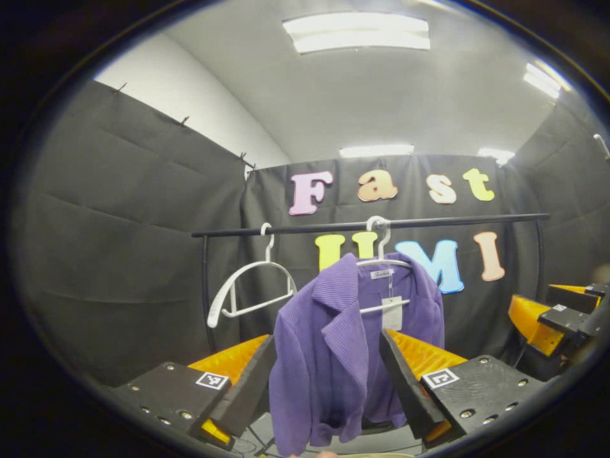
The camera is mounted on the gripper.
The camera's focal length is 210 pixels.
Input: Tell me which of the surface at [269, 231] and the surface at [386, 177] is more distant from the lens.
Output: the surface at [386, 177]
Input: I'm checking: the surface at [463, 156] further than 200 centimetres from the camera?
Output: nope
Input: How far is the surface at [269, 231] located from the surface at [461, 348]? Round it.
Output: ~104 centimetres
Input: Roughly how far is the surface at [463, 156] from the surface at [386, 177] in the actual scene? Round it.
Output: ~67 centimetres
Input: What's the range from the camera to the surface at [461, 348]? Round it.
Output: ~57 centimetres
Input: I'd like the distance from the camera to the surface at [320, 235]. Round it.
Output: ~111 centimetres
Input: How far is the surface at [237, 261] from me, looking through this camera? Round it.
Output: ~116 centimetres
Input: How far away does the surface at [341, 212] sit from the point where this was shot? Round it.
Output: ~114 centimetres
